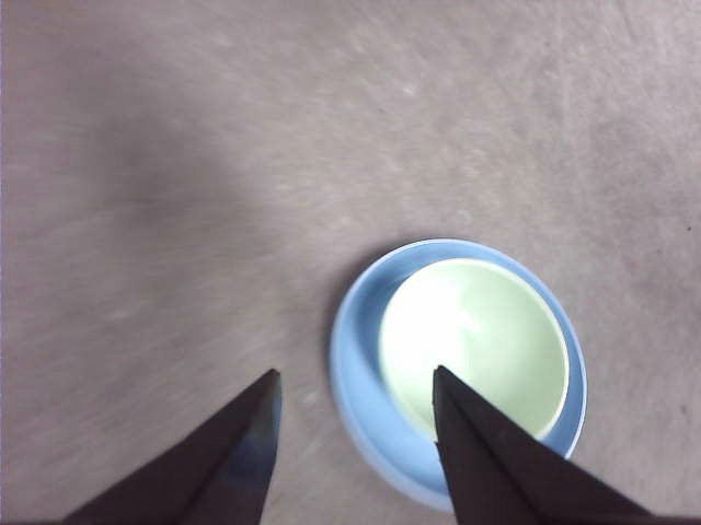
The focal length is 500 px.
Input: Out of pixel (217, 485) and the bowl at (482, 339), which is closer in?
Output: Pixel (217, 485)
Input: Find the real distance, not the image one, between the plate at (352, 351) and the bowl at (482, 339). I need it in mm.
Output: Approx. 111 millimetres
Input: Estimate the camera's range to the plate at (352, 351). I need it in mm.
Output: Approx. 368 millimetres
